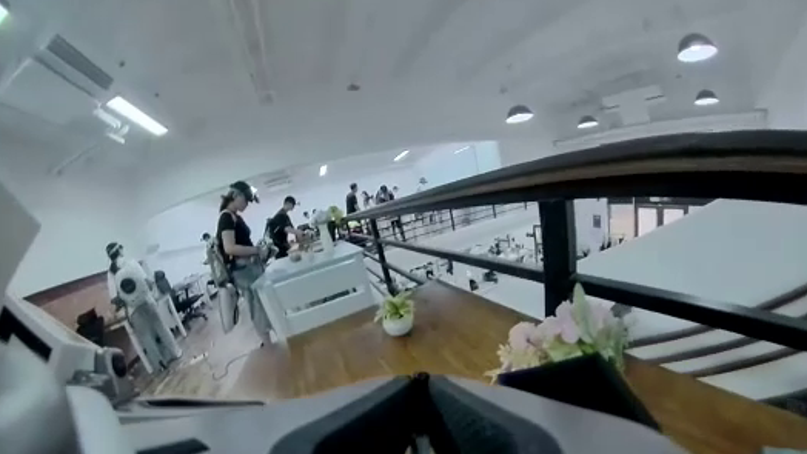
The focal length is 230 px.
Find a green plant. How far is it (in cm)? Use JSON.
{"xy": [396, 308], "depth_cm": 45.9}
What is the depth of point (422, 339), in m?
0.440
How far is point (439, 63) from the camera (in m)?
3.288
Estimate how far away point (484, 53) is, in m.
3.071
